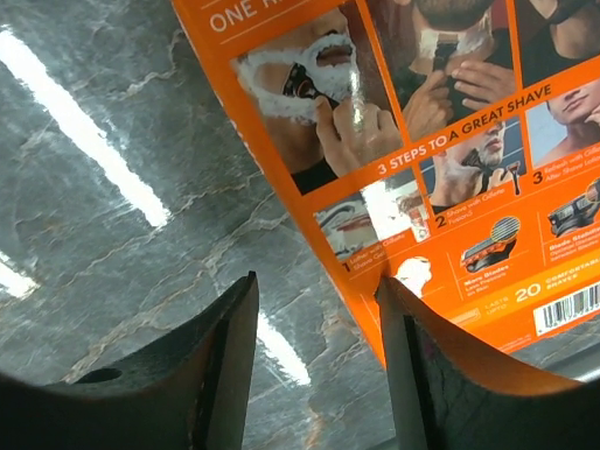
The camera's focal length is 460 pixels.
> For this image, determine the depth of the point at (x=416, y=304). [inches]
4.4 in
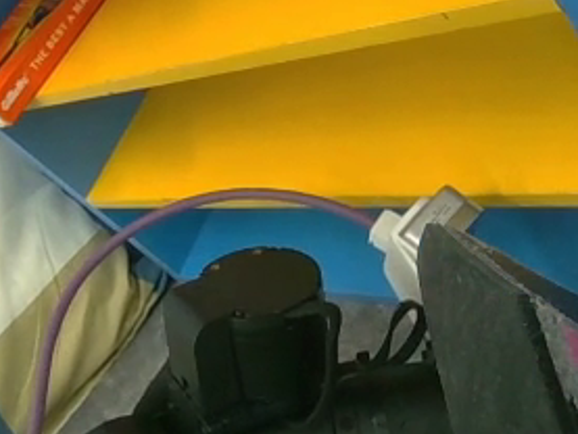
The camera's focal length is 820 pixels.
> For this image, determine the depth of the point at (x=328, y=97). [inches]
23.3 in
